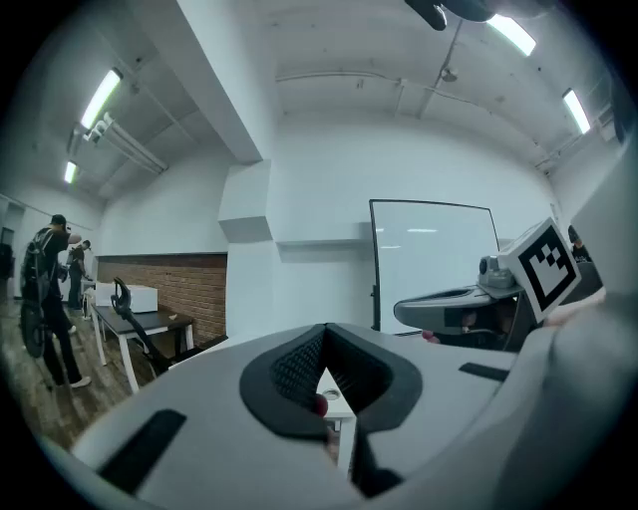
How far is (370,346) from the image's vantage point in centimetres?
6.9

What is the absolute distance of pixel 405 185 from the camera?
114.5cm

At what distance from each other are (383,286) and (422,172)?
115.9cm

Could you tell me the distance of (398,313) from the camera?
0.521 feet

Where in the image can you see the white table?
(337, 402)

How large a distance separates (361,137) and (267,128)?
91.5 centimetres

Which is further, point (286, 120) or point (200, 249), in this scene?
point (286, 120)

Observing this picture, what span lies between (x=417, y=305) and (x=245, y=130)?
126.0 centimetres

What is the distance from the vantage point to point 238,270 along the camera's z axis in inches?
42.72

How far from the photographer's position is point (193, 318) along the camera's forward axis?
122.9cm

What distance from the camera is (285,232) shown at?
113.5cm

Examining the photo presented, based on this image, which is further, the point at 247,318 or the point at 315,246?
the point at 315,246

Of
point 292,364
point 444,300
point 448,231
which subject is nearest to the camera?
point 292,364

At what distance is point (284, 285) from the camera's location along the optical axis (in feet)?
4.004

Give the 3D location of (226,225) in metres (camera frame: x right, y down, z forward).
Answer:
(-0.712, -0.209, 1.032)

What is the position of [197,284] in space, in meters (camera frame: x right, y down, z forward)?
(-1.272, 0.328, 1.297)

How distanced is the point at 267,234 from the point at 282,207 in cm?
26.8

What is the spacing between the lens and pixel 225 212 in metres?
1.012
